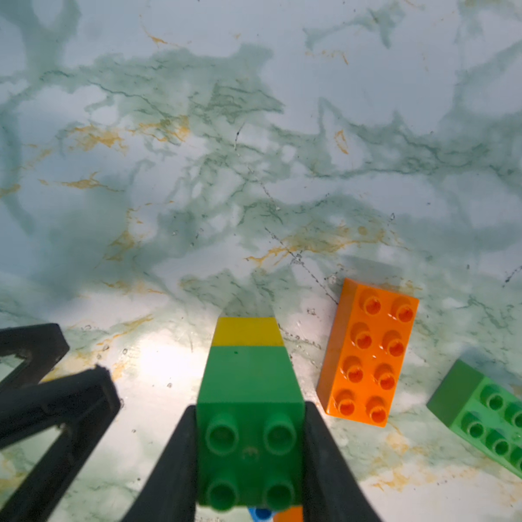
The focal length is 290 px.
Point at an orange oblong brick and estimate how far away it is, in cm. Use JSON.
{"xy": [368, 353], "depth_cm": 14.6}
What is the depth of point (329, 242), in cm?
16.0
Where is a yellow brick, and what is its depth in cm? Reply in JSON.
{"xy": [246, 331], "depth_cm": 14.2}
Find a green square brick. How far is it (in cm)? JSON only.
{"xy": [249, 397], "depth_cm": 8.7}
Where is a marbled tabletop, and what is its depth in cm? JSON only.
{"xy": [120, 135], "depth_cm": 15.3}
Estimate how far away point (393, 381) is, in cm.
14.6
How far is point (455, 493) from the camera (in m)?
0.173
